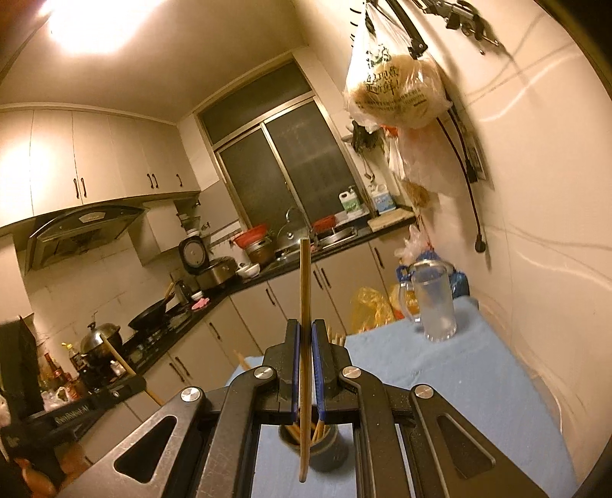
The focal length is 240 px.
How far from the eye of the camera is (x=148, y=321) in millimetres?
1208

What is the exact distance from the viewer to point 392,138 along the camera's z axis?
79.0 centimetres

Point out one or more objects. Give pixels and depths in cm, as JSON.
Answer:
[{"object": "grey holder", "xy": [325, 456], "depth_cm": 24.9}]

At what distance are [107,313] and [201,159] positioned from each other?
163.8 cm

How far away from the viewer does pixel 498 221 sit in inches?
16.24

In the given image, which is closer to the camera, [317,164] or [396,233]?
[396,233]

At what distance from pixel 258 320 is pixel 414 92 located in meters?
1.70

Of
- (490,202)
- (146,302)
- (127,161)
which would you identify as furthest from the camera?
(146,302)

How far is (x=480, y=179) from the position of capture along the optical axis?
0.42 m

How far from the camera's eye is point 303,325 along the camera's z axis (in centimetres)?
11.7

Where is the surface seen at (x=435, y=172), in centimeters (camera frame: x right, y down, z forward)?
(36.3, -24.9, 52.4)

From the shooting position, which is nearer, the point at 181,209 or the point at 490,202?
the point at 490,202

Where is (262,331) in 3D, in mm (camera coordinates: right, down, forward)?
(-304, 525, 1784)

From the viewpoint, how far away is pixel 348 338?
615 mm

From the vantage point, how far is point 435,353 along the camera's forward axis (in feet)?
1.32

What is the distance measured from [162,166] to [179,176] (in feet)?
0.72

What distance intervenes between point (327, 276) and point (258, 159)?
4.237 feet

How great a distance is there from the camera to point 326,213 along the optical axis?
6.738 ft
